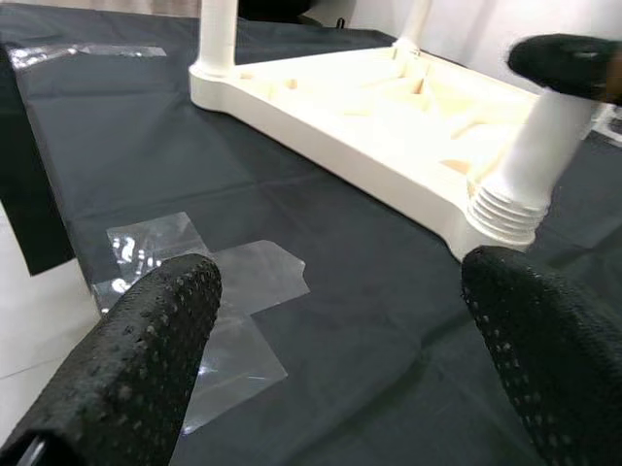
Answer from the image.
The spot at column 587, row 258 lies at roughly 33.1 cm from the camera.
The spot at column 457, row 30 lies at a distance from the spot at column 302, row 396 of about 87.7 cm.
Of the spot at column 435, row 303 and the spot at column 144, row 359, the more distant from the viewpoint is the spot at column 435, row 303.
Seen from the camera, the spot at column 497, row 20 lies at a depth of 76.9 cm.
The spot at column 457, row 30 is at a depth of 83.2 cm.
